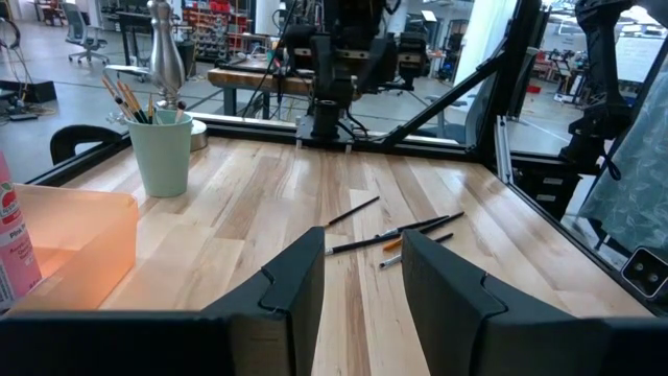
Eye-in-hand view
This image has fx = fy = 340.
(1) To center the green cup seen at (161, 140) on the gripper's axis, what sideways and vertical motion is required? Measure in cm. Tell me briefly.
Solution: Shift 23.7 cm to the left and 3.0 cm down.
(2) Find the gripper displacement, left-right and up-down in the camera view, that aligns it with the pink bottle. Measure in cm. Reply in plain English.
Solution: 25.6 cm to the left and 8.8 cm down in the gripper's frame.
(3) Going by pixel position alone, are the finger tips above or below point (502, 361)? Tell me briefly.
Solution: The finger tips appear above point (502, 361) in the picture.
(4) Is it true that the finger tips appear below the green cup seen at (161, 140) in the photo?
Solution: Yes.
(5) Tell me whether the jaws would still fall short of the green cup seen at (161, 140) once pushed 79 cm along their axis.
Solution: No
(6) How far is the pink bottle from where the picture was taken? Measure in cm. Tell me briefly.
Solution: Looks like 26.0 cm.
